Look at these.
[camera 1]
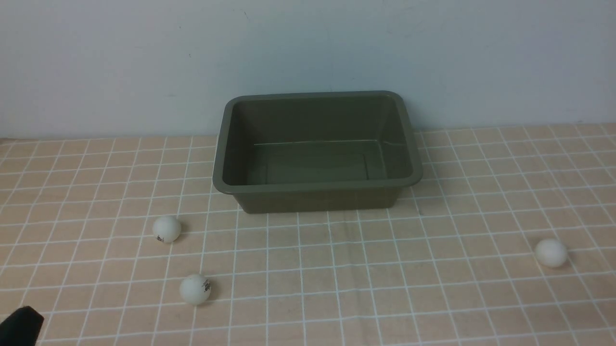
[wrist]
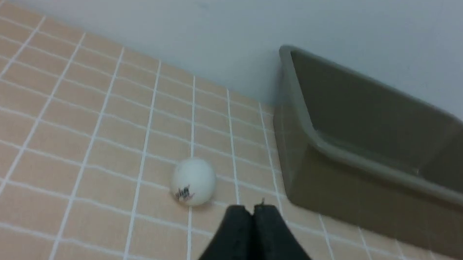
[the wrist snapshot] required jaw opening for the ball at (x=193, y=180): 3.9 centimeters.
